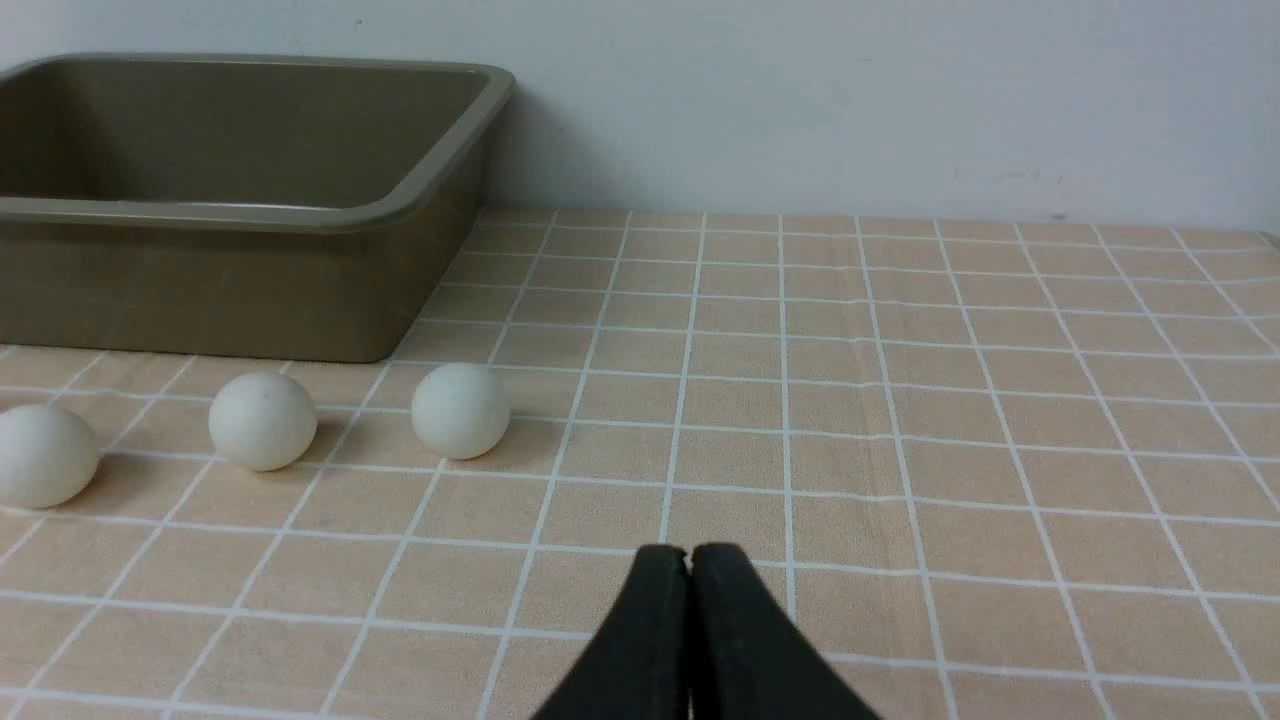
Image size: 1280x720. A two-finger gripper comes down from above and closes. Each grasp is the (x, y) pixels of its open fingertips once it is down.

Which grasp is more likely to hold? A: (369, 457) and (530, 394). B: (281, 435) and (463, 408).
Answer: A

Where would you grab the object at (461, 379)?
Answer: [[399, 452], [521, 410]]

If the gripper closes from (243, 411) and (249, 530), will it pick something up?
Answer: No

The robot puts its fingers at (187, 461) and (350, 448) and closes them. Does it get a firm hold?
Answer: Yes

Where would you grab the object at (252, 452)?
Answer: [[176, 441], [368, 455]]

